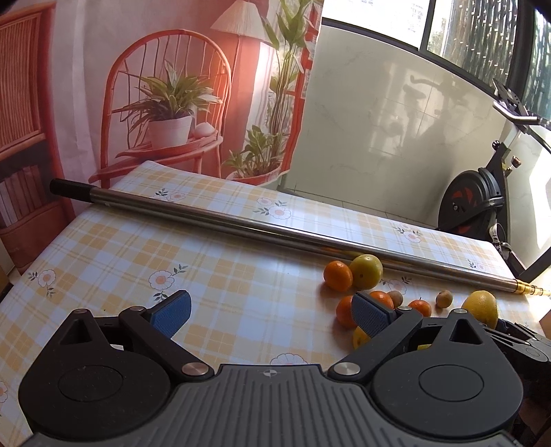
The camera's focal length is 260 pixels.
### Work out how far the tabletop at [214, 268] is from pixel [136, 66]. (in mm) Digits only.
507

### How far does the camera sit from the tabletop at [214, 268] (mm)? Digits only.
316

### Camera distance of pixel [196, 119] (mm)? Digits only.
677

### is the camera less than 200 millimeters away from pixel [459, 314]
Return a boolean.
True

